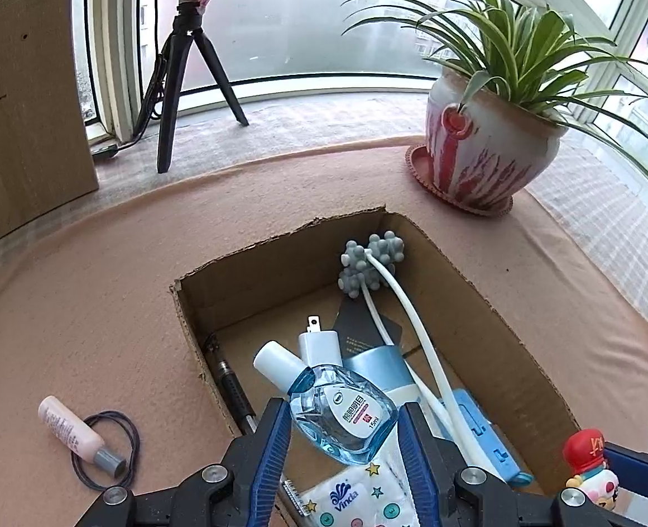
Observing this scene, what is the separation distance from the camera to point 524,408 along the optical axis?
7.31 inches

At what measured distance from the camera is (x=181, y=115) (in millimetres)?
447

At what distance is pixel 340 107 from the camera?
52.3cm

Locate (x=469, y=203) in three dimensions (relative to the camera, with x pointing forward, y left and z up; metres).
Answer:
(0.373, -0.167, 0.075)

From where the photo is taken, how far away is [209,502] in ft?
0.197

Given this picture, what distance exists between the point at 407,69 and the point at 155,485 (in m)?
0.790

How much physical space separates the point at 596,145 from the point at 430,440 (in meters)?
1.344

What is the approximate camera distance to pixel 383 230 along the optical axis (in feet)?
0.833

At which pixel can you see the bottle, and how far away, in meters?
(340, 412), 0.107 meters

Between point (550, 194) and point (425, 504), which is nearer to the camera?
point (425, 504)

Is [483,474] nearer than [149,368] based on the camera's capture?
Yes

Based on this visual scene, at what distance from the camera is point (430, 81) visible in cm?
68.7

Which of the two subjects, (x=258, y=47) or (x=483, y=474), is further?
(x=258, y=47)

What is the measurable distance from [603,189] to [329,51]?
0.671m

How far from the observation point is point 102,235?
0.909ft

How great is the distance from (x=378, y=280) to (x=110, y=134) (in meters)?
0.416

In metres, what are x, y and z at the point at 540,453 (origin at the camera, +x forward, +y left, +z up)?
(0.174, -0.150, -0.125)

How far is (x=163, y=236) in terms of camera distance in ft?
0.936
